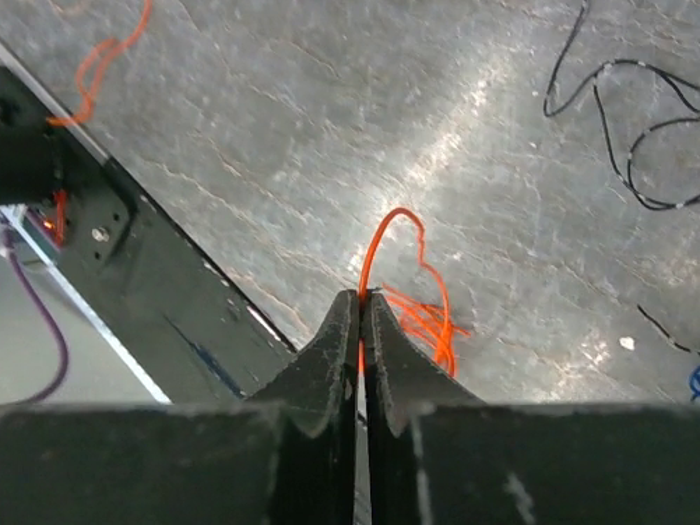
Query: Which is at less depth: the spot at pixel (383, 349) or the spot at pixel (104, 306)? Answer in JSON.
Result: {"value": "spot at pixel (383, 349)"}
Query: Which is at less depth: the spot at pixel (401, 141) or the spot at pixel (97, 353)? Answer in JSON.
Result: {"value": "spot at pixel (401, 141)"}
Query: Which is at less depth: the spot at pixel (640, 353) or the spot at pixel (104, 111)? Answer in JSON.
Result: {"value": "spot at pixel (640, 353)"}
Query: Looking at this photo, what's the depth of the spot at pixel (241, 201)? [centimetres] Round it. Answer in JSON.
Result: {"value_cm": 37}
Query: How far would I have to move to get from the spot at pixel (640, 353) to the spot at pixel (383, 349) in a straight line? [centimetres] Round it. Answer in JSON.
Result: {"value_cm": 22}
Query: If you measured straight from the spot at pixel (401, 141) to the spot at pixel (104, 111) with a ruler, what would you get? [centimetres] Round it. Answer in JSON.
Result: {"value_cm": 25}
